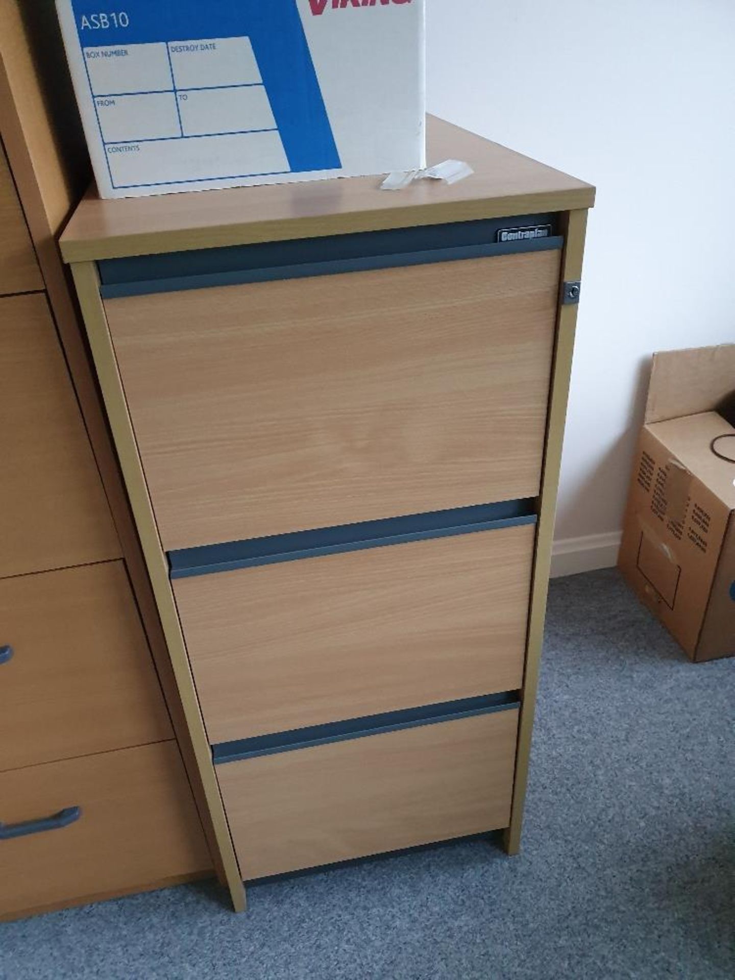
does the wooden filing cabinet at pixel [344, 484] sit closer to the lens than the spot at [460, 736] does
Yes
Given 1800 mm, is the dark grey drawer trim at pixel [321, 254] nearer the camera than that?
Yes
How far is the filing cabinet drawer at pixel [340, 396] from me, looking through this camera, in mm?
Approx. 1130 mm
depth from camera for the spot at [125, 645]
I need it in mm.
Approx. 1302 mm
How far away from the viewer does the spot at [155, 369] sit, in mm?
Approx. 1082 mm
how far apart the filing cabinet drawer at pixel [340, 396] and the dark grey drawer trim at pixel [321, 254]
I need it in mm.
Approx. 155 mm
what is distance of the spot at [268, 167] to the camera
I need it in mm.
Approx. 1150 mm
